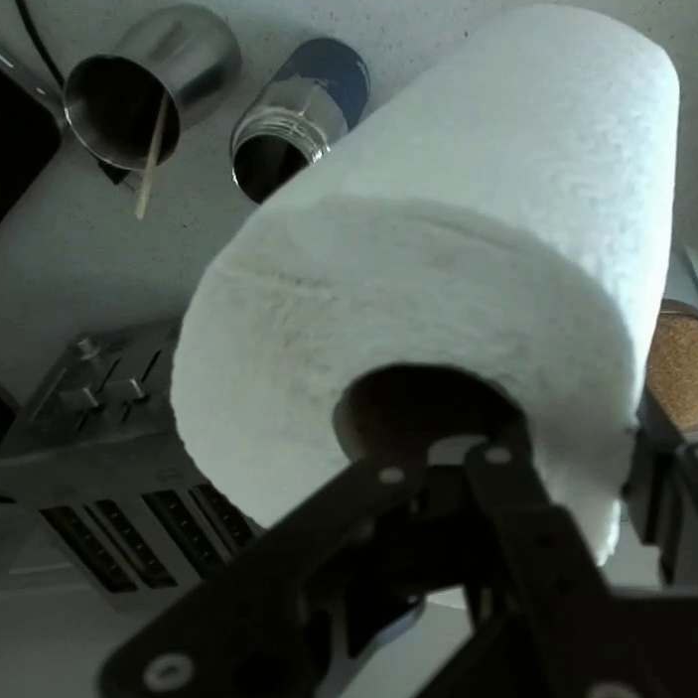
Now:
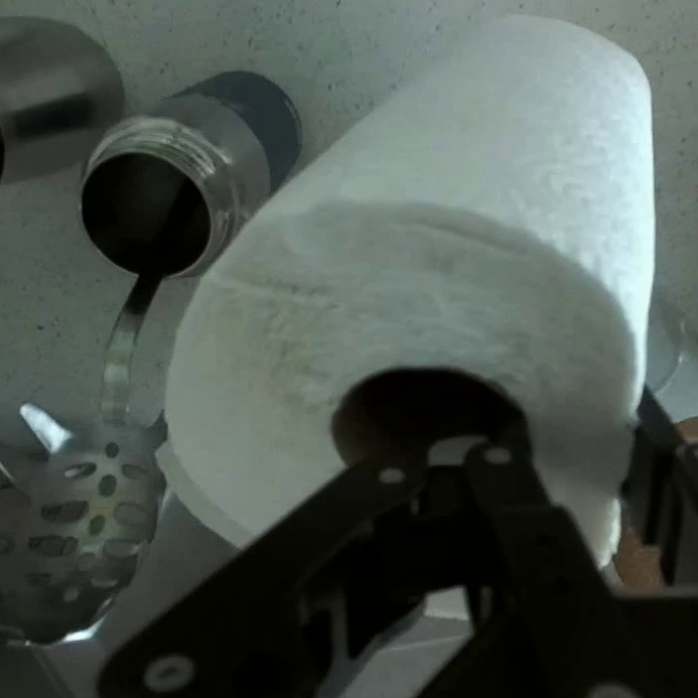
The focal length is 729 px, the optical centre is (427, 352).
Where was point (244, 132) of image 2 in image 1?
[329, 103]
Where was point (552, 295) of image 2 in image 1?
moved
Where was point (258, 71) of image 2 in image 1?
[337, 37]
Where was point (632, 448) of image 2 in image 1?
on the gripper
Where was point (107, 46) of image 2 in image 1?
[228, 20]
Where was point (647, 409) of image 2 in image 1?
on the gripper
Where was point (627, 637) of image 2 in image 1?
on the gripper
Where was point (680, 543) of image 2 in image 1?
on the gripper
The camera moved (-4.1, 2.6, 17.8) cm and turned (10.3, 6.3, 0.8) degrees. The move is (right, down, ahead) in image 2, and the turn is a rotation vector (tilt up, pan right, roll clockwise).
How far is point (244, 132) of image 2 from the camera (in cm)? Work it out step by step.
Same point in image 1: (329, 103)
Lens distortion: small
Corrected for the turn = (329, 103) rotated by (-10.3, -6.3, -0.8) degrees = (249, 241)
Disparity in y = 241 - 132 = 109 px
Pixels from centre = 241 - 352 = -111 px
Depth = (focal length · move down - pixels from centre · move ahead) / disparity = (729 · 2.6 - (-111) · 17.8) / 109 = (1895.4 - (-1975.8)) / 109 = 3871.2 / 109 = 35.5 cm
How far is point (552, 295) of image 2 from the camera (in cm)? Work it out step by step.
Same point in image 1: it moved, so can't triangulate
Depth by eye ≈ 13.7 cm
